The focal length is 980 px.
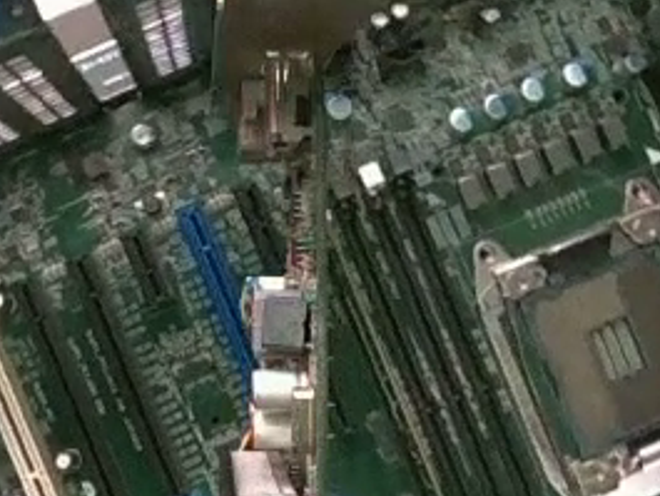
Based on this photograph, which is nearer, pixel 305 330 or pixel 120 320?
pixel 305 330

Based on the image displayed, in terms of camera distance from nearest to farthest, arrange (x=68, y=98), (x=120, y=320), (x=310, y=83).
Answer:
(x=310, y=83) → (x=68, y=98) → (x=120, y=320)

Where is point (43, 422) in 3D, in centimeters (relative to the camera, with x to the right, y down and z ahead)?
(-9.8, 5.9, 32.4)

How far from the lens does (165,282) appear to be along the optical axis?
32.6 cm

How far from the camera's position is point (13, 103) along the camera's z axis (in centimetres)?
27.6

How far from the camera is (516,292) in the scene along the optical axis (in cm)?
33.7

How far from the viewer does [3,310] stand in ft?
1.062

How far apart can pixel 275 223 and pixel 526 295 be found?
0.088 metres

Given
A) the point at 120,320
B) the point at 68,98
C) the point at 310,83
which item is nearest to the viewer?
the point at 310,83

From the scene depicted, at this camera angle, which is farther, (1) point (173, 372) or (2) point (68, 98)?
(1) point (173, 372)

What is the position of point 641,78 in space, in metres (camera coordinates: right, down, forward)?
(0.105, -0.057, 0.350)

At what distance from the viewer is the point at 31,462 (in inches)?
12.29

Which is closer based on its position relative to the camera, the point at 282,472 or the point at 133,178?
the point at 282,472

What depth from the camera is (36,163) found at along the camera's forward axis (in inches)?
12.99

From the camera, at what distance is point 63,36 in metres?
0.243

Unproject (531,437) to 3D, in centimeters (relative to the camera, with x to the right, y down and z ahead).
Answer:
(6.8, 6.5, 34.1)

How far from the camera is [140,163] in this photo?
0.333 metres

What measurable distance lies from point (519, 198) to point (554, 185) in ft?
0.041

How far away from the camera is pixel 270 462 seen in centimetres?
15.5

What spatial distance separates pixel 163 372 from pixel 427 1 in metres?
0.155

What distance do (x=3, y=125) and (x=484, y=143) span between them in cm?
15.9

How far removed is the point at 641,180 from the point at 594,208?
0.060ft

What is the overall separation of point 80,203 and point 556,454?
18.3 cm
